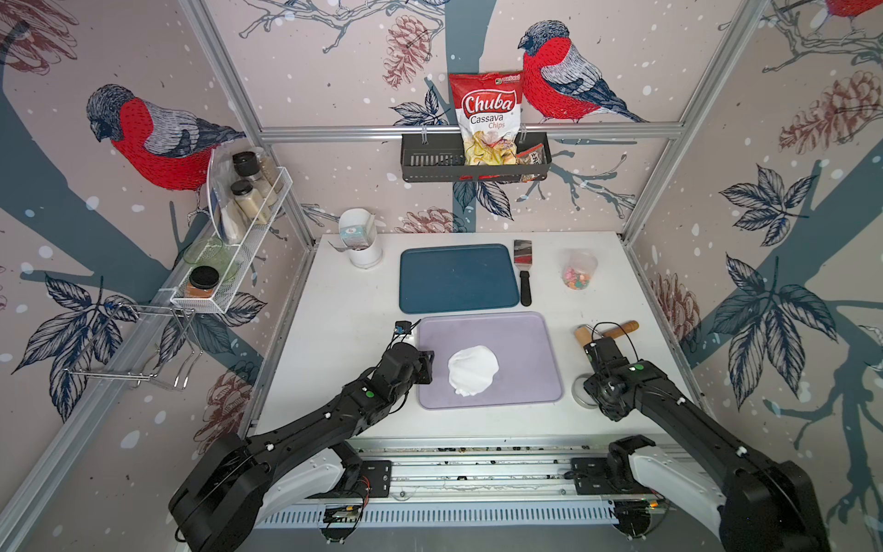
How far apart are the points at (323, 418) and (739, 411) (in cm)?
94.0
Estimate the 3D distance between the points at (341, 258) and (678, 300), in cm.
109.4
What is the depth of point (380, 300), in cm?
105.9
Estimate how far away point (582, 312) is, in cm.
102.4
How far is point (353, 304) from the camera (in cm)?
105.1
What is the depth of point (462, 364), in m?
0.917
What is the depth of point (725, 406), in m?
0.841
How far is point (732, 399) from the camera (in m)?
0.822
